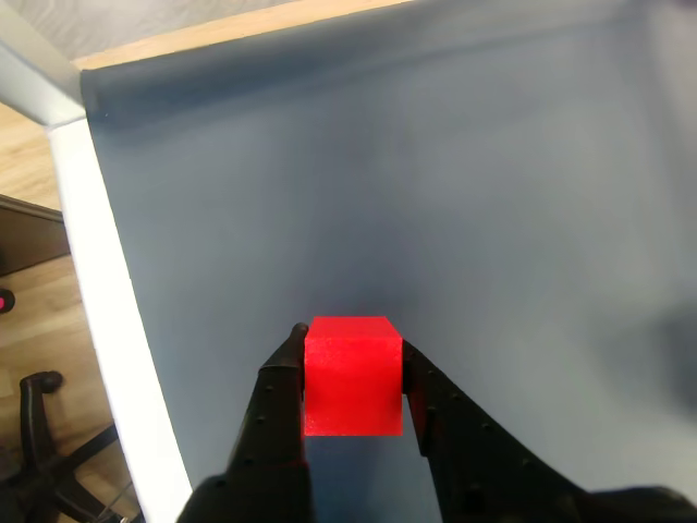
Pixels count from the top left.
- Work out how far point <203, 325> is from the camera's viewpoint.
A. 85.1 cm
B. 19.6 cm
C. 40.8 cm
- B. 19.6 cm
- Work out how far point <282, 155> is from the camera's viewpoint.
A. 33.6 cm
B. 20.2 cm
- B. 20.2 cm
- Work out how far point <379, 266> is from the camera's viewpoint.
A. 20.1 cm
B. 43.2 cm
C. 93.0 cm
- A. 20.1 cm
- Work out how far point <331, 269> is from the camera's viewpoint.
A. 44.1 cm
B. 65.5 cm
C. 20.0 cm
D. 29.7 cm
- C. 20.0 cm
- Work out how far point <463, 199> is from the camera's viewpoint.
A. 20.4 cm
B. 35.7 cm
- A. 20.4 cm
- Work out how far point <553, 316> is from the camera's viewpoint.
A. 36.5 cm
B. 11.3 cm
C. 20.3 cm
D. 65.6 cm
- C. 20.3 cm
